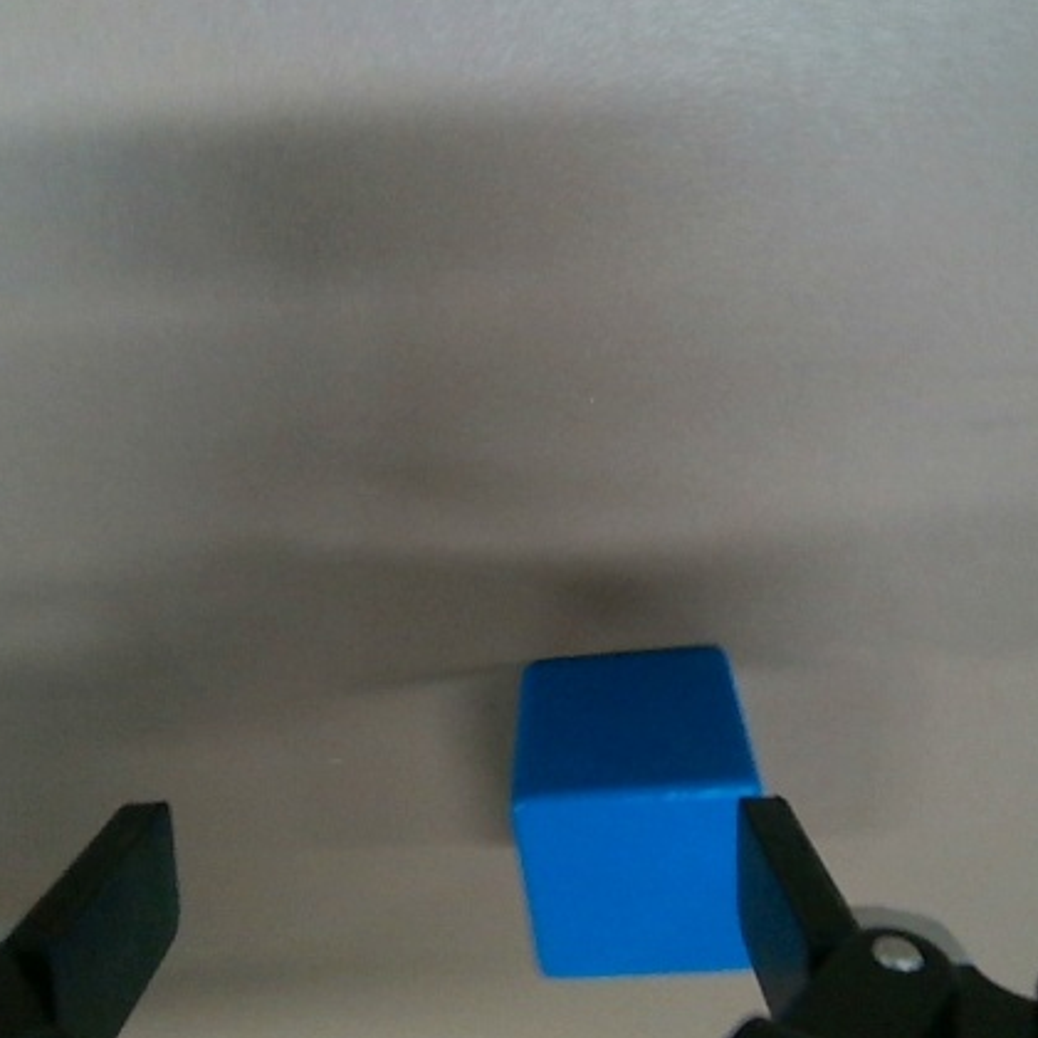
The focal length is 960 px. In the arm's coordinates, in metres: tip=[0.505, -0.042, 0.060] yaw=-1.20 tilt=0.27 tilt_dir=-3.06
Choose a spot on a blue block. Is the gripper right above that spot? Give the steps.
Blue block: pixel (631, 752)
Going straight down, the gripper lands at: (492, 616)
Offset right in the image ≈ 0.031 m
Offset up in the image ≈ -0.010 m
Image right, in the arm's axes = (cos(yaw), sin(yaw)) = (cos(-1.20), sin(-1.20)) = (0.362, -0.932)
Image up, in the arm's axes = (-sin(yaw), cos(yaw)) = (0.932, 0.362)
Move = offset right × image right + offset up × image up = 0.031 × (0.362, -0.932) + (-0.010) × (0.932, 0.362) = (0.002, -0.033) m
Goal = tip + move = (0.505, -0.042) + (0.002, -0.033) = (0.507, -0.075) m
Length of the move = √(0.002² + (-0.033)²) = 0.033 m
Lined up (within 0.02 m)? 0.033 ≥ 0.02, so no
